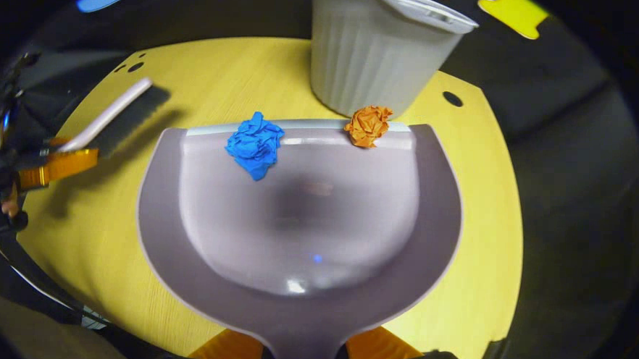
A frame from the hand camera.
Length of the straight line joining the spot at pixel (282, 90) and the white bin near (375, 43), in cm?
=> 25.0 centimeters
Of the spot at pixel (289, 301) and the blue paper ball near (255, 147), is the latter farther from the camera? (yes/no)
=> Yes
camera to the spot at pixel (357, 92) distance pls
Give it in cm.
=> 30.1 centimeters
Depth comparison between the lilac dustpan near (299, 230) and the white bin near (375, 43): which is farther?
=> The white bin
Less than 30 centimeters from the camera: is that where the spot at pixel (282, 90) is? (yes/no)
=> No
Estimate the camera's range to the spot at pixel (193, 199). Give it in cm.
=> 16.9 centimeters
